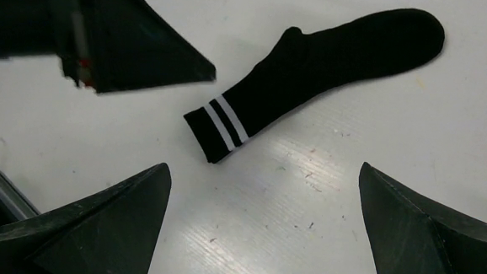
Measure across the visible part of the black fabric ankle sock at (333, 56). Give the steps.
Physical size ≈ 30.4 cm
Edge pixels: (190, 124), (427, 12)
Size in pixels = √((427 - 190)² + (124 - 12)²) = 262 px
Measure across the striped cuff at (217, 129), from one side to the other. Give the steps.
Physical size ≈ 5.3 cm
Edge pixels: (198, 140), (237, 118)
Size in pixels = √((237 - 198)² + (140 - 118)²) = 45 px
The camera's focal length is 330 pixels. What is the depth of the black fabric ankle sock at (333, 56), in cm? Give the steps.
Distance = focal length × physical size / size in pixels = 330 × 30.4 / 262 = 38.3 cm
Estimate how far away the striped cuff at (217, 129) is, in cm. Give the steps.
Distance = focal length × physical size / size in pixels = 330 × 5.3 / 45 = 38.9 cm
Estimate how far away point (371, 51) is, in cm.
37.3
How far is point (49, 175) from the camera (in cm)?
44.7
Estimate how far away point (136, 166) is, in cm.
41.4
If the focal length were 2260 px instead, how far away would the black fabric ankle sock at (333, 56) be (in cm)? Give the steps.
Distance = focal length × physical size / size in pixels = 2260 × 30.4 / 262 = 262.2 cm
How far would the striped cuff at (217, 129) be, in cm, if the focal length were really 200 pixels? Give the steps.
Distance = focal length × physical size / size in pixels = 200 × 5.3 / 45 = 23.6 cm
